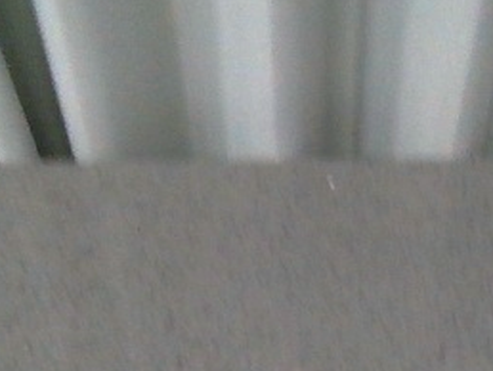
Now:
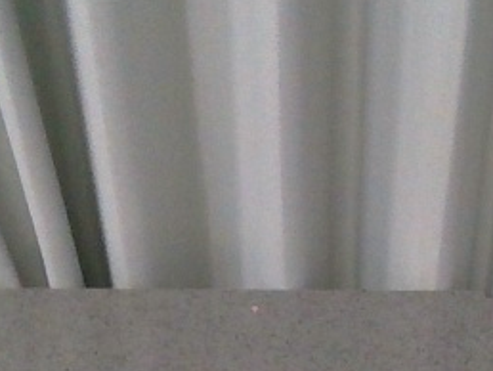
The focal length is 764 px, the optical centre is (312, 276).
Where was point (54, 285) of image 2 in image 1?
[3, 160]
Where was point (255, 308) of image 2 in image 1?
[243, 185]
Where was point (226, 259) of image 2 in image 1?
[205, 123]
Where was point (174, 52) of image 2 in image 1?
out of view
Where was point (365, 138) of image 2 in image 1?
out of view
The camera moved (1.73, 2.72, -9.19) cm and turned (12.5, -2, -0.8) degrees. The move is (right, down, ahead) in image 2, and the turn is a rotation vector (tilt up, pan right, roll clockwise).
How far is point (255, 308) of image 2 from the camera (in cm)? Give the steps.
Match in image 1: (243, 185)
Lens distortion: small
Without the rotation = (243, 185) rotated by (-12.5, 2, 0.8) degrees = (270, 352)
Parallax in y = 352 - 308 = 44 px
Pixels from centre = 352 - 276 = 76 px
Depth = (focal length * move down - pixels from centre * move ahead) / parallax = (764 * 2.72 - 76 * (-9.19)) / 44 = (2078.08 - (-698.44)) / 44 = 2776.52 / 44 = 63.1 cm
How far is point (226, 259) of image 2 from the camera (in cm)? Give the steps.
Match in image 1: (205, 123)
Lens distortion: small
Without the rotation = (205, 123) rotated by (-12.5, 2, 0.8) degrees = (235, 291)
Parallax in y = 291 - 259 = 32 px
Pixels from centre = 291 - 276 = 15 px
Depth = (focal length * move down - pixels from centre * move ahead) / parallax = (764 * 2.72 - 15 * (-9.19)) / 32 = (2078.08 - (-137.85)) / 32 = 2215.93 / 32 = 69.2 cm
